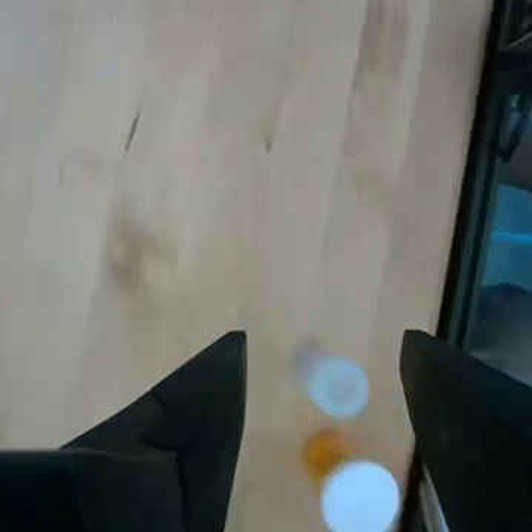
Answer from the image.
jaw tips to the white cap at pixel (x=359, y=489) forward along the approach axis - 11.0cm
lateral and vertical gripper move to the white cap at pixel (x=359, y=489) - right 3.5cm / down 14.8cm
